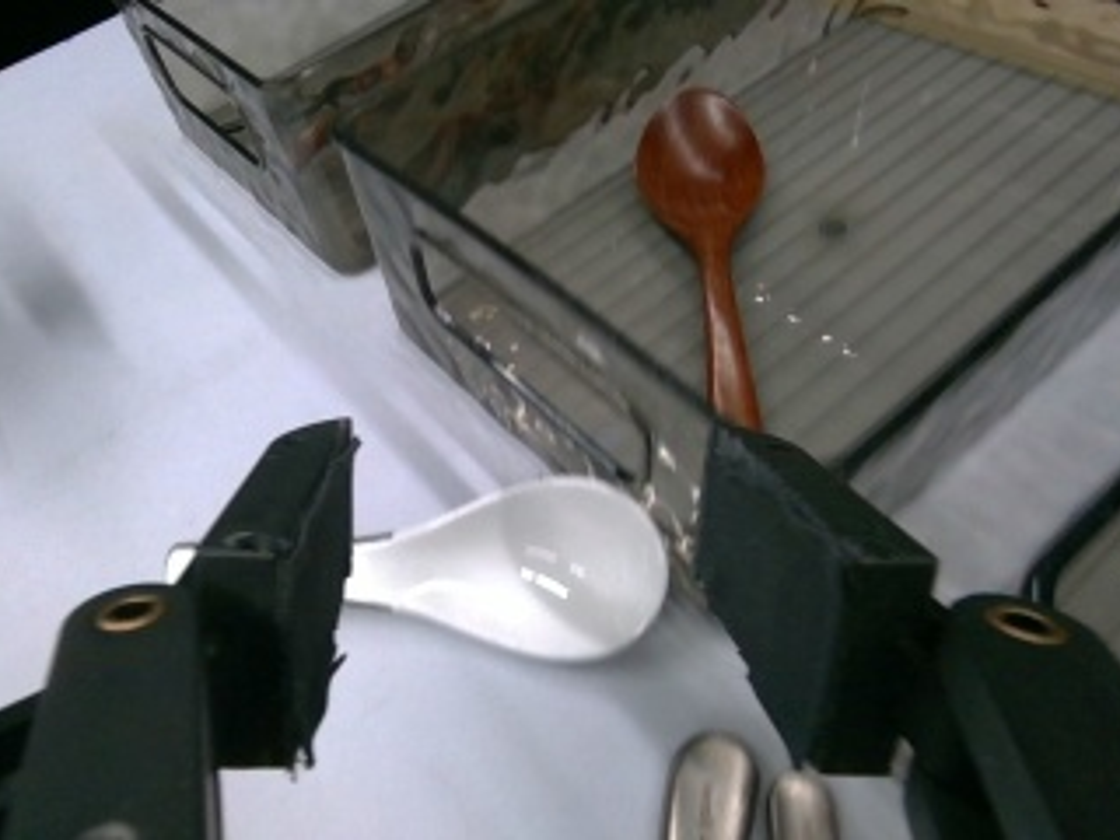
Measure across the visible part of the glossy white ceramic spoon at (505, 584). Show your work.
Real span ≈ 3.8 cm
Opposite edges: (505, 491), (505, 649)
Span in the image = 649 - 491 = 158 px
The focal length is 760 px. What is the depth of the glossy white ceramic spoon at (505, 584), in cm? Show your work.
Depth = focal length × real span / span in the image = 760 × 3.8 / 158 = 18.3 cm
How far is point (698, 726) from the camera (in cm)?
16.9
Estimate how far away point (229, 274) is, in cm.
28.9
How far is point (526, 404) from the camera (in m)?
0.195
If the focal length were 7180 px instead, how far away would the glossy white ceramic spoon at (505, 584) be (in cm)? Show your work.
Depth = focal length × real span / span in the image = 7180 × 3.8 / 158 = 172.7 cm
